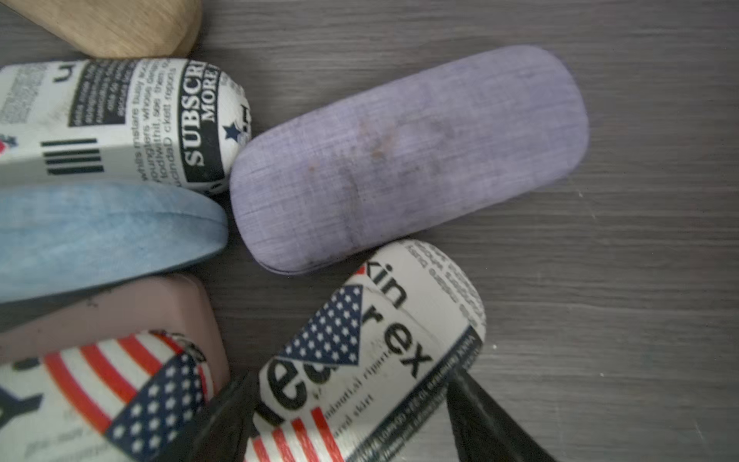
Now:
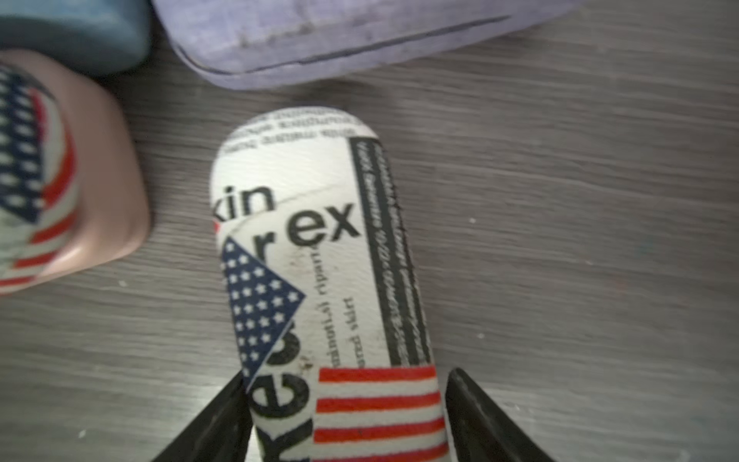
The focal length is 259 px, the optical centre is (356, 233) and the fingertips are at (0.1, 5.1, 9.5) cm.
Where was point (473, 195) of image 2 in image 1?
[491, 325]
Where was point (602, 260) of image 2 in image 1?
[613, 371]
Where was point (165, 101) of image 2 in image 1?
[236, 275]
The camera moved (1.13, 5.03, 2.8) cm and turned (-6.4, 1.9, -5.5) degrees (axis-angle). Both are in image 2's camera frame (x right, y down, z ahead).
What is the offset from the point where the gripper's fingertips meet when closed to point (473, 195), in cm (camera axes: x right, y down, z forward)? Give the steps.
Same point in image 1: (491, 325)
Lens distortion: small, but non-square pixels can throw off triangulation
Depth ≈ 11.1 cm
Right of the camera = (x − centre x) × depth ÷ focal length = (473 − 356) × 11.1 ÷ 259 = 5.0 cm
Down from the camera = (y − centre y) × depth ÷ focal length = (195 − 233) × 11.1 ÷ 259 = -1.6 cm
From the fingertips = (right, down, depth) − fingertips = (5.0, -1.6, 11.1) − (0.1, 5.1, 9.5) = (4.9, -6.7, 1.6) cm
Would closing now pinch that exact spot? no
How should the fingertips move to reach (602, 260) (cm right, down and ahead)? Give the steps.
Same point in image 1: (613, 371)
Lens distortion: small, but non-square pixels can throw off triangulation
Depth ≈ 11.2 cm
Right of the camera = (x − centre x) × depth ÷ focal length = (602 − 356) × 11.2 ÷ 259 = 10.6 cm
Down from the camera = (y − centre y) × depth ÷ focal length = (260 − 233) × 11.2 ÷ 259 = 1.2 cm
From the fingertips = (right, down, depth) − fingertips = (10.6, 1.2, 11.2) − (0.1, 5.1, 9.5) = (10.5, -3.9, 1.7) cm
Would closing now pinch that exact spot? no
